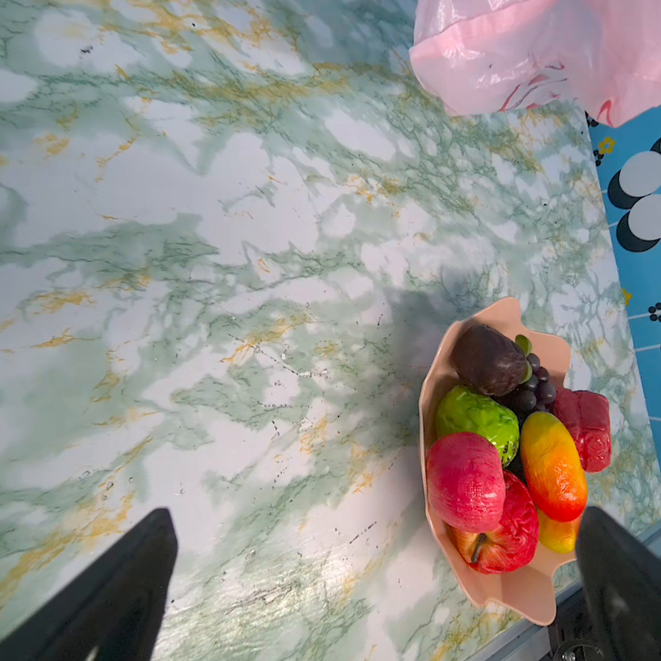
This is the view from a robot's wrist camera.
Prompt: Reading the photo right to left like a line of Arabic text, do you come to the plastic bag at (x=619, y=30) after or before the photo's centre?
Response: before

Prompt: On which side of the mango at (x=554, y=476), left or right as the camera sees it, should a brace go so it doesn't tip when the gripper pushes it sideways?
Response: right

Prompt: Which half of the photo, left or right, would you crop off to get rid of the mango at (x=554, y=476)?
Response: right

